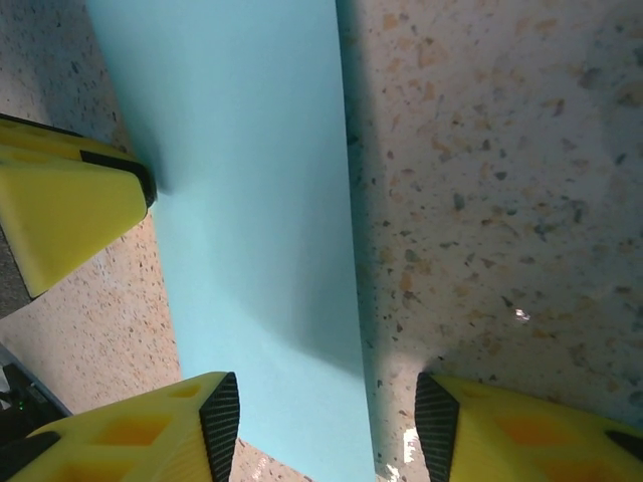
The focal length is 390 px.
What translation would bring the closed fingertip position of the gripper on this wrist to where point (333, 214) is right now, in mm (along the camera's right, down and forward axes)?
(1, -42, 0)

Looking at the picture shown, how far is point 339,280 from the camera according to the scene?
99 millimetres

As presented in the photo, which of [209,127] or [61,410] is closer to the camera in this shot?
[209,127]

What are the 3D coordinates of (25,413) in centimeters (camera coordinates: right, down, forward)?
(-29.2, 16.5, 38.2)

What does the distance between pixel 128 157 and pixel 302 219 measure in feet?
0.263

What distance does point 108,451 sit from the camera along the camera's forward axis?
58 millimetres

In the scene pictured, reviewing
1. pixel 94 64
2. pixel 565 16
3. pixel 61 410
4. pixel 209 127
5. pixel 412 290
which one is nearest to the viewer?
pixel 565 16

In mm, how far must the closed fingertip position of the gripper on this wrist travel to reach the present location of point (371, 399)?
18

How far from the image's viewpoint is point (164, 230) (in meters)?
0.143

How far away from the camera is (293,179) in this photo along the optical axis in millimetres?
98

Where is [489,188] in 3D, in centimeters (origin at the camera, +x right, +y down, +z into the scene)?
(3.0, -1.0, 7.0)

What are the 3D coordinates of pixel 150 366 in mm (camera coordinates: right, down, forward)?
(-86, 60, 195)

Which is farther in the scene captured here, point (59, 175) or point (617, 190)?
point (59, 175)

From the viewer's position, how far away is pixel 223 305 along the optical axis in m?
0.135

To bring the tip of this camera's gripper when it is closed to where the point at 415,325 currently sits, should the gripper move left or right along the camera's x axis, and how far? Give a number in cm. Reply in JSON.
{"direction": "right", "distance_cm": 1.9}

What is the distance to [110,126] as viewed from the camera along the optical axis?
0.147 meters

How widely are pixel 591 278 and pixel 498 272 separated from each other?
1.5cm

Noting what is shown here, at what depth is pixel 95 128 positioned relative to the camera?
0.154m

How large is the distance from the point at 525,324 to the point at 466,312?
0.036 ft

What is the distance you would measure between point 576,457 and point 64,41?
0.645ft

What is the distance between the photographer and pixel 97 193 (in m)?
0.109

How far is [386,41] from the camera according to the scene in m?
0.073

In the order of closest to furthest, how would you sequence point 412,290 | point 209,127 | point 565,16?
point 565,16 < point 412,290 < point 209,127

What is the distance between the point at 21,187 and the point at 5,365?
0.551 metres

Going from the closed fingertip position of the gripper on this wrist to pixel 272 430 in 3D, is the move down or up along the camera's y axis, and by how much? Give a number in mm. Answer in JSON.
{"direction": "down", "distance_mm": 32}

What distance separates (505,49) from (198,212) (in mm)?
97

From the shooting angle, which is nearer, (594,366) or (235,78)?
(594,366)
